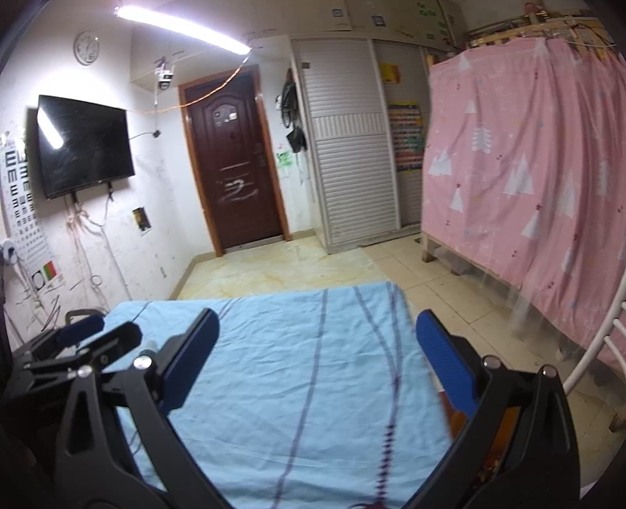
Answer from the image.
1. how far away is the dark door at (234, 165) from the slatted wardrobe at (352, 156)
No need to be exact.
Roughly 1.3 metres in a straight line.
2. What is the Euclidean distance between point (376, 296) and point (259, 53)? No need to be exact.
It comes to 2.5 metres.
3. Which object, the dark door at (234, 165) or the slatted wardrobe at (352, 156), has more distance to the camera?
The dark door, it's more distant.
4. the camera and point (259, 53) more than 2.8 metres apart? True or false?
False.
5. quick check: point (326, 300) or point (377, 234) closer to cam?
point (326, 300)
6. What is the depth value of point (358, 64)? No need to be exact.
Around 1.7 metres.
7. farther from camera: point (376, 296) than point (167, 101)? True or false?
False.
